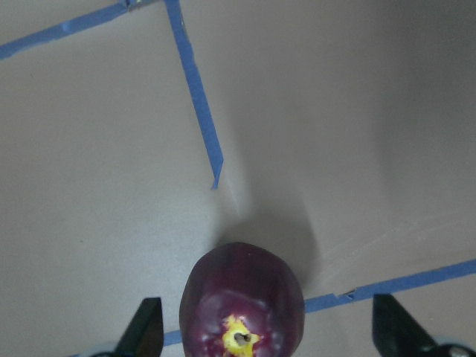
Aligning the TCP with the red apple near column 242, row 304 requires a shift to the left.
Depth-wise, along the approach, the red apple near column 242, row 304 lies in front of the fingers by 2.4 cm.
